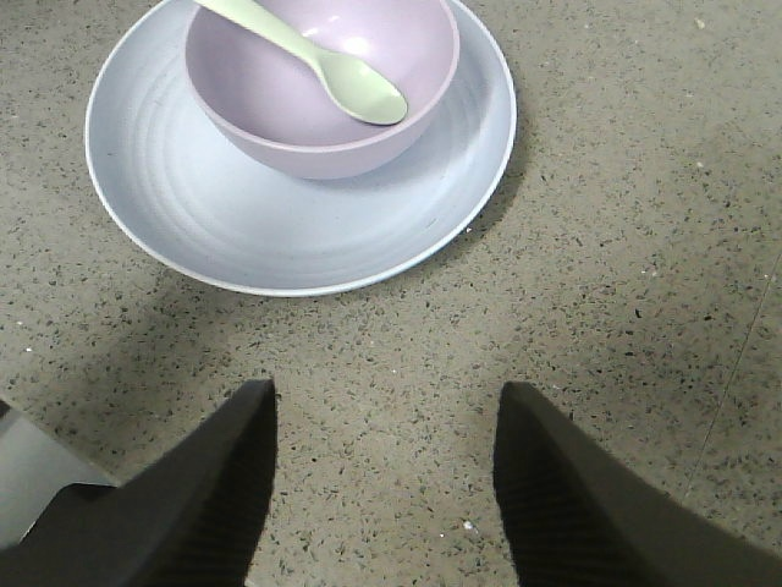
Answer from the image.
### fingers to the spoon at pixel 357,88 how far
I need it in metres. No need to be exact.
0.25 metres.

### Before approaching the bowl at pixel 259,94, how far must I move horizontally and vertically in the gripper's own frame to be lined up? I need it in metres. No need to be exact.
0.07 metres left, then 0.04 metres up.

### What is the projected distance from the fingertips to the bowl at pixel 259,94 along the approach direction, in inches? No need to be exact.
10 inches.

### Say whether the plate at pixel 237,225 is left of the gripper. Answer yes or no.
Yes.

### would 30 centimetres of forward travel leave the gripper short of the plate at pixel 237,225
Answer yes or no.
No.

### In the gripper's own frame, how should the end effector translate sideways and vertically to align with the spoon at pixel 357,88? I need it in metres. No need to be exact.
0.02 metres left, then 0.05 metres up.

